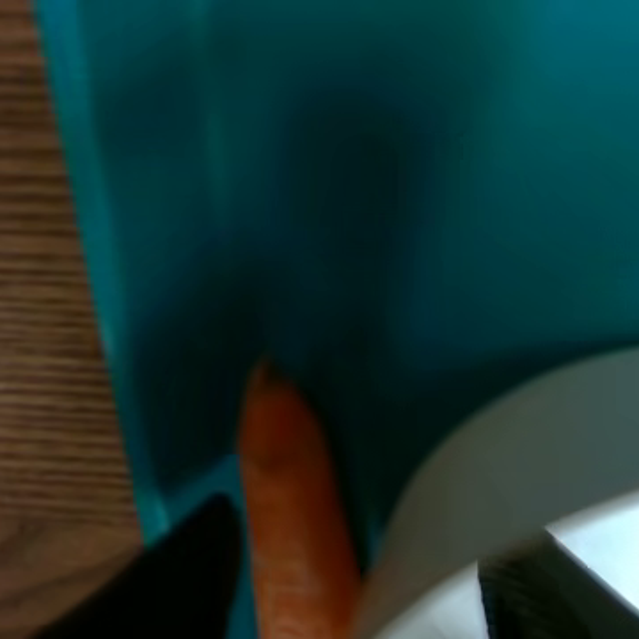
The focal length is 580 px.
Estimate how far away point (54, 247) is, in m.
0.10
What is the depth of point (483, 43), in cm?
8.4
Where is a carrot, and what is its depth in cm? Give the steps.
Location: (307, 575)
Opposite edges: (248, 507), (338, 497)
Size in the image = √((338 - 248)² + (507 - 497)²) = 91 px
Real size ≈ 1.5 cm
Depth = focal length × real size / size in the image = 580 × 1.5 / 91 = 9.6 cm
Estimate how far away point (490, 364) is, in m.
0.10
